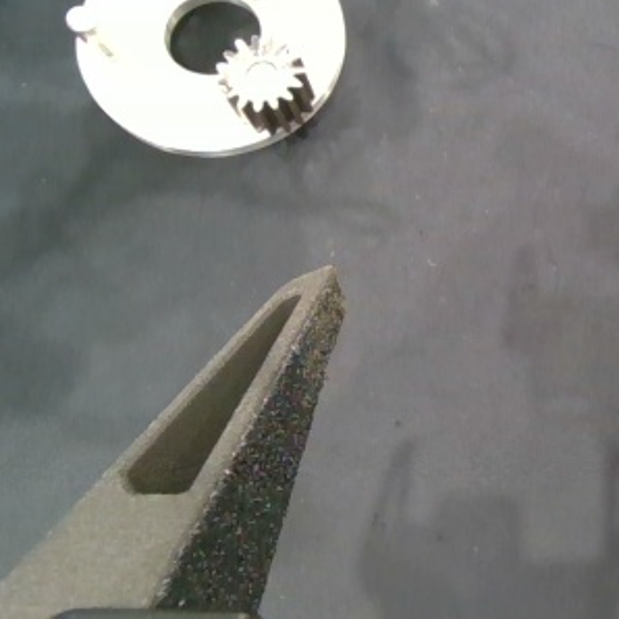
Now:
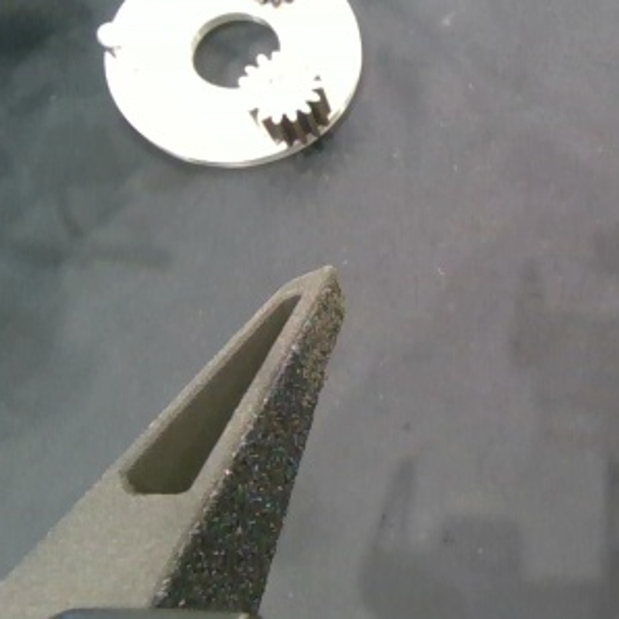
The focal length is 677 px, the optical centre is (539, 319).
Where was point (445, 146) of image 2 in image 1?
[434, 132]
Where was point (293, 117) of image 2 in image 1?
[275, 104]
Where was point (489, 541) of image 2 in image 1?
[484, 538]
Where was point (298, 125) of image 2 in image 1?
[280, 113]
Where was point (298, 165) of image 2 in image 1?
[281, 153]
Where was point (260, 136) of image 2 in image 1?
[241, 124]
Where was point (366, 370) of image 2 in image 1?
[356, 366]
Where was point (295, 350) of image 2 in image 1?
on the gripper
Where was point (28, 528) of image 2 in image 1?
[10, 533]
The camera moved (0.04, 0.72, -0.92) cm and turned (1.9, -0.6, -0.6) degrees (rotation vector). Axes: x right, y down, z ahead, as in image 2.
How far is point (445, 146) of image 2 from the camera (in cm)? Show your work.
In image 1: (434, 132)
Lens distortion: small
Without the rotation = (434, 132) rotated by (-1.9, 0.6, 0.6) degrees = (444, 155)
Shift in y = 155 - 146 = 9 px, too small to triangulate
Estimated depth ≈ 38.2 cm
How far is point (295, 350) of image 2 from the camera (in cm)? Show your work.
In image 1: it moves with the camera, so can't triangulate
Estimated depth ≈ 10.2 cm
